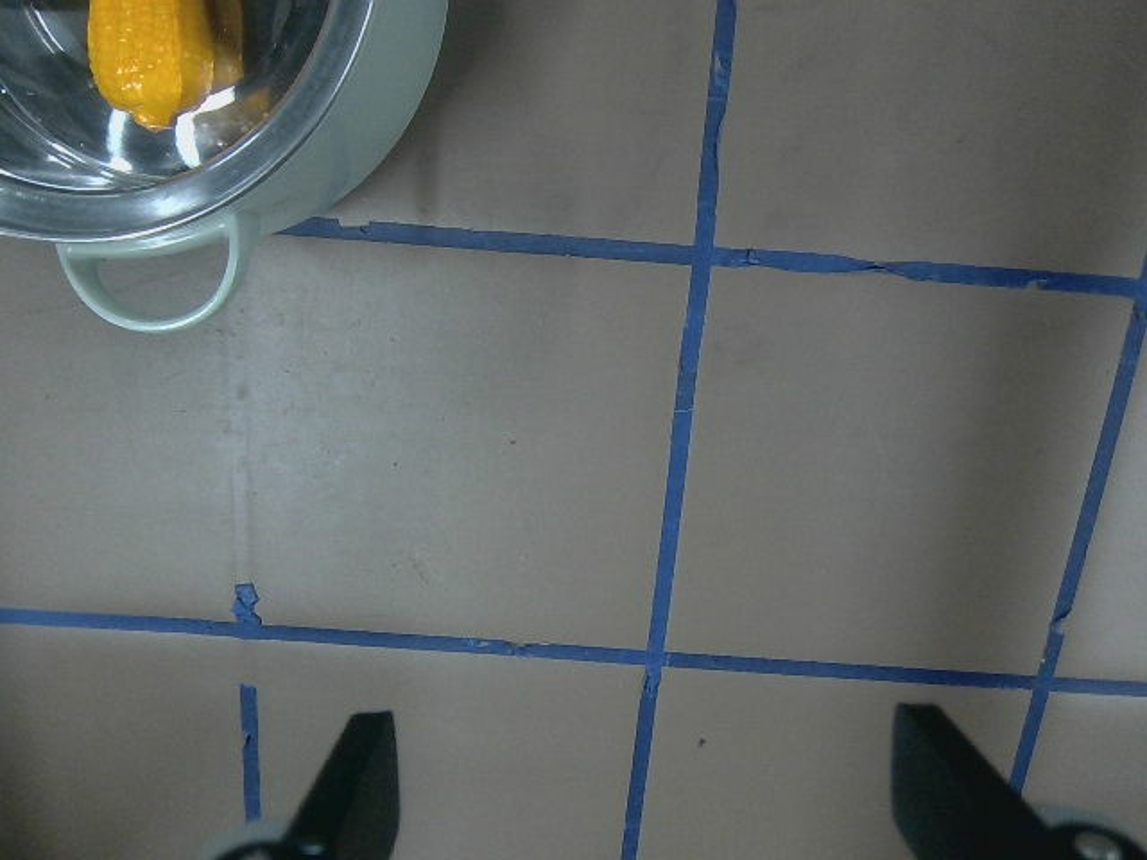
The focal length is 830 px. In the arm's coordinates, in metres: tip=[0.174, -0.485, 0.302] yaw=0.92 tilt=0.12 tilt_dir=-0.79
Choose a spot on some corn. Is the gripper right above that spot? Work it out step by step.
Corn: pixel (149, 45)
Spot straight below the gripper: (609, 418)
Gap right in the picture ≈ -0.184 m
Gap up in the picture ≈ 0.175 m
Picture right, in the arm's axes = (cos(yaw), sin(yaw)) = (cos(0.92), sin(0.92)) = (0.606, 0.796)
Picture up, in the arm's axes = (-sin(yaw), cos(yaw)) = (-0.796, 0.606)
Move = gap right × picture right + gap up × picture up = -0.184 × (0.606, 0.796) + 0.175 × (-0.796, 0.606) = (-0.251, -0.040) m
Target = tip + move = (0.174, -0.485) + (-0.251, -0.040) = (-0.077, -0.525) m
Distance to move = √((-0.251)² + (-0.040)²) = 0.254 m
Lined up (within 0.02 m)? 0.254 ≥ 0.02, so no
